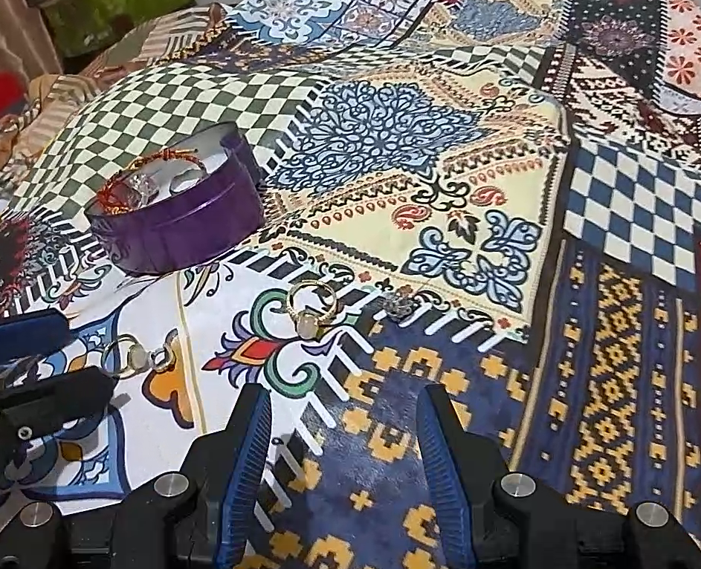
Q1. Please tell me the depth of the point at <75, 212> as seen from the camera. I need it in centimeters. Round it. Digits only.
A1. 26

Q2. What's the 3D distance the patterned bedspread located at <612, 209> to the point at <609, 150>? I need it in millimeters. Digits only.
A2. 41

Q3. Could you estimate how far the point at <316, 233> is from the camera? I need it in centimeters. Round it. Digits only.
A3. 20

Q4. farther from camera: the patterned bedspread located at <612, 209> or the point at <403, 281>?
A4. patterned bedspread located at <612, 209>

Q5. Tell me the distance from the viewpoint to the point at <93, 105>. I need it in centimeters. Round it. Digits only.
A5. 34

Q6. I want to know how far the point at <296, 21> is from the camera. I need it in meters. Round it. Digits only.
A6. 0.48

